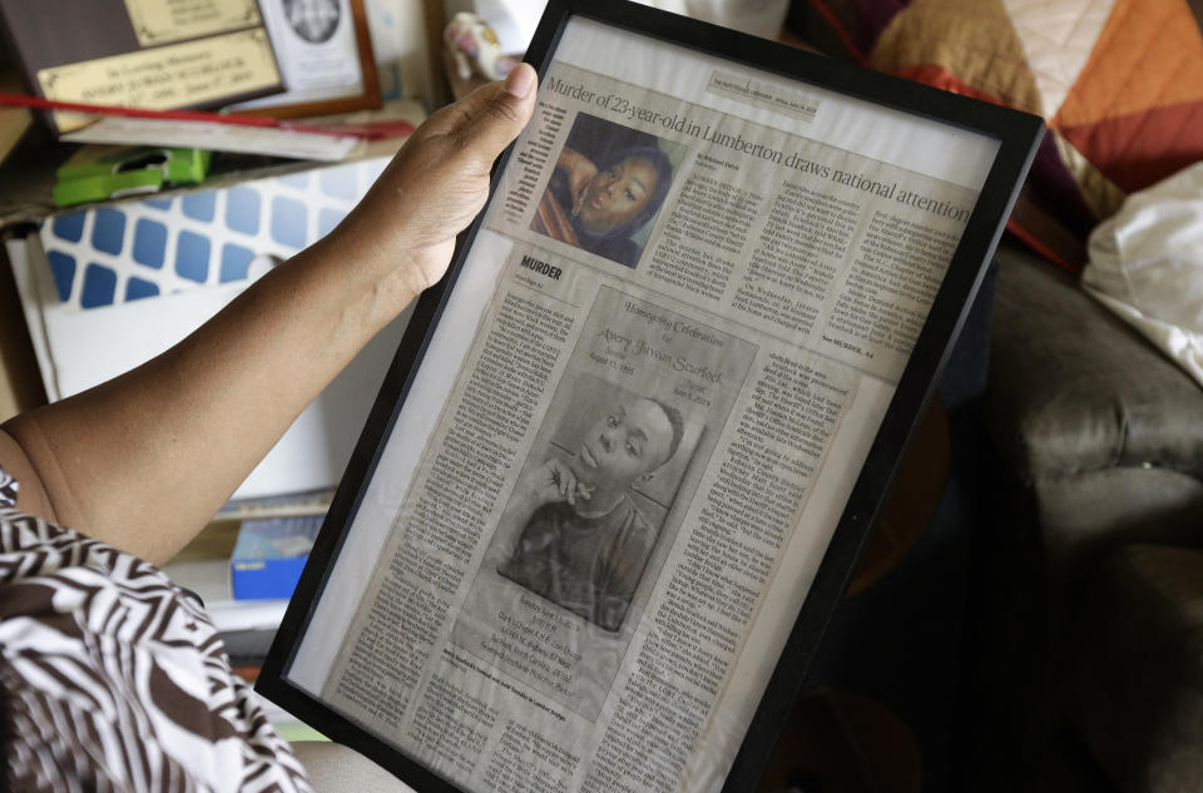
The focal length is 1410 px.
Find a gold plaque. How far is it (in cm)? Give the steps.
Position in the image: (166, 75)
Edge pixels: (45, 93), (273, 58)
Span in the image = √((273 − 45)² + (93 − 58)²) = 231 px
Actual span ≈ 18.0 cm
Depth = focal length × actual span ÷ span in the image = 1410 × 18.0 ÷ 231 = 109.9 cm
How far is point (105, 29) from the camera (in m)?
1.062
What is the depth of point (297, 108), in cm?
116.6
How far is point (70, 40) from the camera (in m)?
1.049
